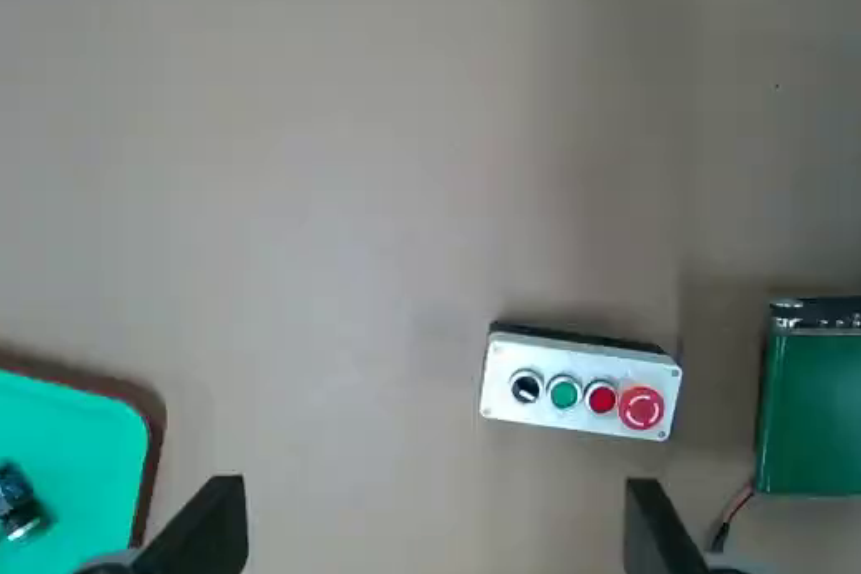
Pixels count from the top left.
Is the gripper opening of 3 inches too narrow to fit around the red button located at (642, 407)? Answer yes or no.
Answer:
No
Tell me: right or left, which way does the red button located at (642, 407) have to move to be centred across the width of the photo?
Answer:
Left
